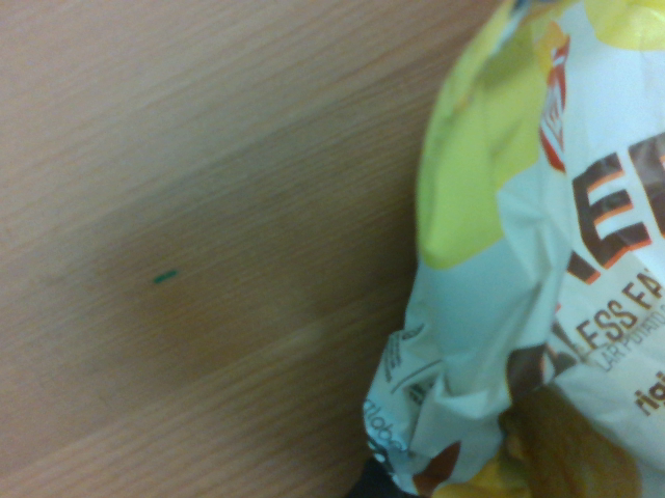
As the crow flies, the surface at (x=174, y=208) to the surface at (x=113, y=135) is 0.8 inches.
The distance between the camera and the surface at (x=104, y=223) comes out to 5.3 inches.
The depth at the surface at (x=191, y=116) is 5.3 inches.
